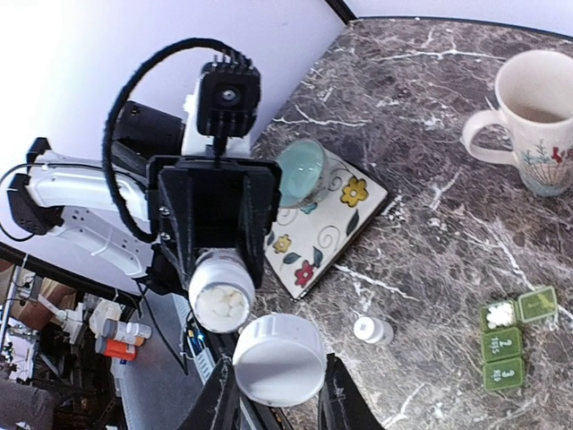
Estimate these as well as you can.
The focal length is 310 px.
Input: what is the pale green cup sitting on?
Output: it's sitting on a white tile with flowers painted on it.
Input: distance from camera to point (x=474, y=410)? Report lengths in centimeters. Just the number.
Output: 22.4
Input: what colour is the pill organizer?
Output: the pill organizer is green.
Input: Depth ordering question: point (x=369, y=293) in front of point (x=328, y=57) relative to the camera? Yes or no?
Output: yes
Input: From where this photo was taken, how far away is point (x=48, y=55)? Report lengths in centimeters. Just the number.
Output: 46.2
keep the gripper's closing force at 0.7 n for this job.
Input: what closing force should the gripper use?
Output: the gripper should use a closing force of 0.7 n.
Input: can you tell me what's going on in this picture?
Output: a robot arm holds an open bottle of white pills near a white cap held by the gripper at the bottom, above a marbled surface with a mug, a flowery tile and a pill organizer.
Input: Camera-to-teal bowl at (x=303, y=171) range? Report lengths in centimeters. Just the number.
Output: 46.6
